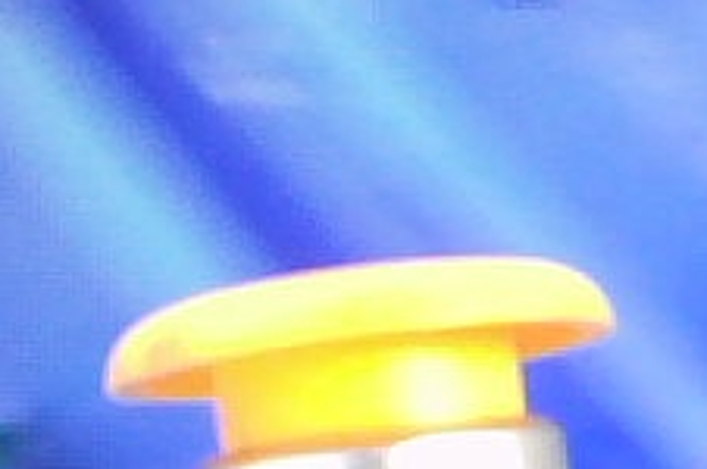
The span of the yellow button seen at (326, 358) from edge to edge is 1.1 cm.
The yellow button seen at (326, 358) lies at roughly 10.0 cm from the camera.
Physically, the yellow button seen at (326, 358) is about 3.5 cm in length.
